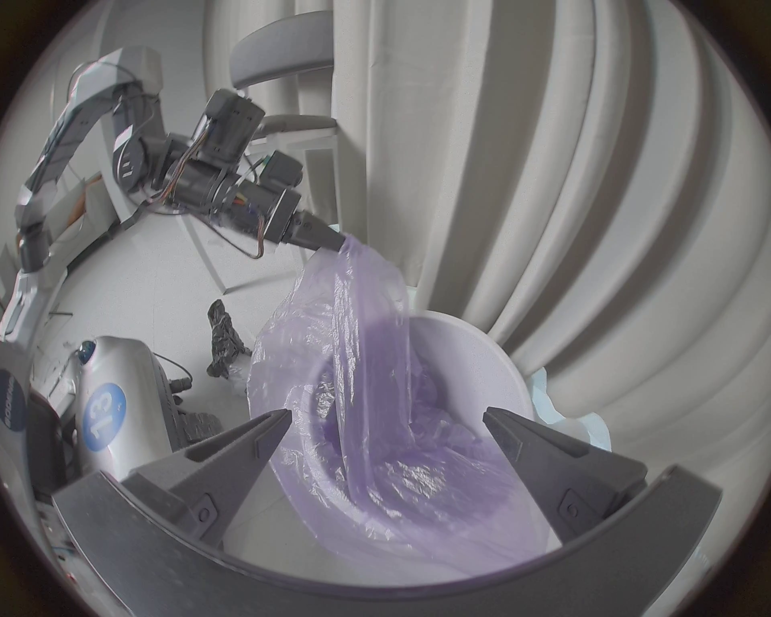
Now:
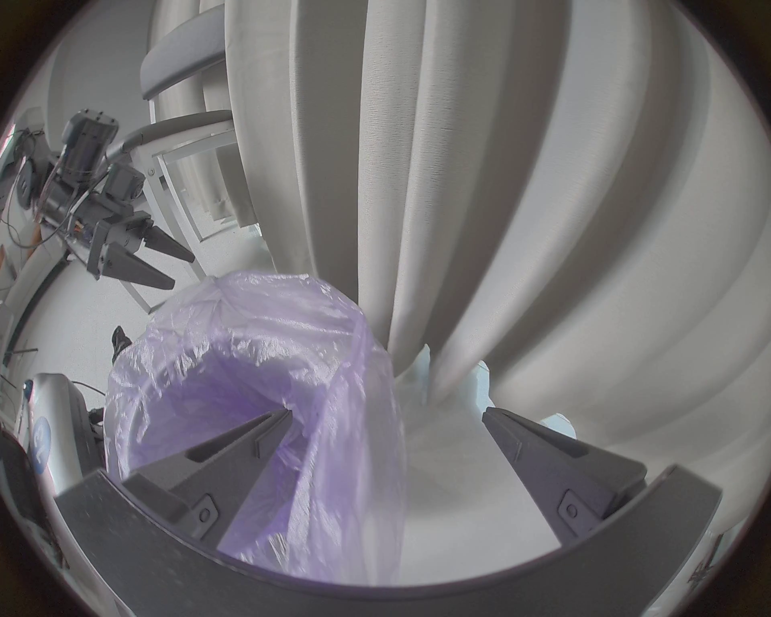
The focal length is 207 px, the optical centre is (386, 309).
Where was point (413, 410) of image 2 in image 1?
hidden
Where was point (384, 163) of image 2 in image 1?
[532, 217]
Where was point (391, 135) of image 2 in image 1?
[543, 202]
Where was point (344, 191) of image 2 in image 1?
[476, 221]
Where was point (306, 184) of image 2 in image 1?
[456, 211]
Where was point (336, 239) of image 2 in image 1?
[458, 254]
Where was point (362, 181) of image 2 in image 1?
[511, 223]
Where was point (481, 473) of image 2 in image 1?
hidden
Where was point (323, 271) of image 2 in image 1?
[439, 278]
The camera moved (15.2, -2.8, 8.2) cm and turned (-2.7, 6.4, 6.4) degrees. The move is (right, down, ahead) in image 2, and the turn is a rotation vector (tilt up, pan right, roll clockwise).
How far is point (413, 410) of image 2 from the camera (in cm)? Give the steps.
Match in image 1: hidden, so can't triangulate
Depth by eye ≈ 38.5 cm
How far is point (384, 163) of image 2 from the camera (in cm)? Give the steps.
Match in image 1: (532, 217)
Lens distortion: too large to triangulate
Depth by eye ≈ 15.0 cm
